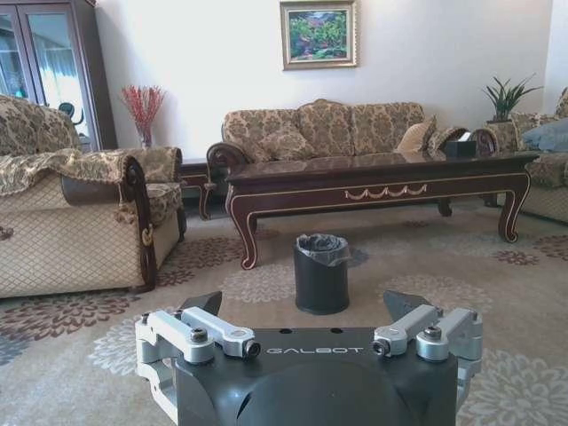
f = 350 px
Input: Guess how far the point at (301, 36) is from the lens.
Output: Its depth is about 3.59 m.
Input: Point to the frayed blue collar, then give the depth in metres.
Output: I'd need a view that shows the frayed blue collar, and this one doesn't.
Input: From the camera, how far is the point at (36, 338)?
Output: Somewhere near 1.33 m.
